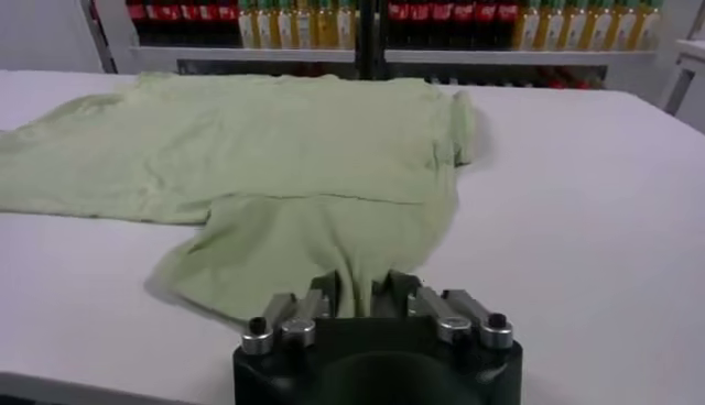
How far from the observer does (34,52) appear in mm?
2173

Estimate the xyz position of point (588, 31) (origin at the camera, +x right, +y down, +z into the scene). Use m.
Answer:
(0.767, -0.581, 1.179)

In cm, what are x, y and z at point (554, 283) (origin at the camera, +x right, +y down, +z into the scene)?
(12.9, 4.9, 23.4)

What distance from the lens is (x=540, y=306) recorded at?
21.9 centimetres

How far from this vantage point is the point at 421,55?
1.229m

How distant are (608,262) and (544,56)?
1.192m

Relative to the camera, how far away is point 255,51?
131.0cm

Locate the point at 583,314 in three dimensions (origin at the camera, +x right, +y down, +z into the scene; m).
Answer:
(0.136, 0.063, 0.215)

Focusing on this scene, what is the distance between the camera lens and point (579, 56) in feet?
3.975

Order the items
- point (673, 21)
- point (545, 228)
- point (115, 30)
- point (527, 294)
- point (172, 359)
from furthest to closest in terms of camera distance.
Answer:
point (115, 30) > point (673, 21) > point (545, 228) > point (527, 294) > point (172, 359)

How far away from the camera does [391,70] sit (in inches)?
52.47

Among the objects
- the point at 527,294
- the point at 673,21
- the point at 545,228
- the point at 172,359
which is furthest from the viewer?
the point at 673,21

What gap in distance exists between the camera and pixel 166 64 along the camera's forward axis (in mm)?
1411

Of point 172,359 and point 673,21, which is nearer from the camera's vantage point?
point 172,359

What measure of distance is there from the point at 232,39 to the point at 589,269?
4.686 ft

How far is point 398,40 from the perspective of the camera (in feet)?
4.140

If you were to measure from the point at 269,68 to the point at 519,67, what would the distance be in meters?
0.919

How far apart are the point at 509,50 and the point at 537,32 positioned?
9.8 centimetres

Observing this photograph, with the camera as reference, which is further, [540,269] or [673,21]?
[673,21]

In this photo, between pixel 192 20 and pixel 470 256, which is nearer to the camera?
pixel 470 256

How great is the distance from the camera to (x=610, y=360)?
0.191m

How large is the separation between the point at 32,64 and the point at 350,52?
7.267 ft

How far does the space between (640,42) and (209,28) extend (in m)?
1.480
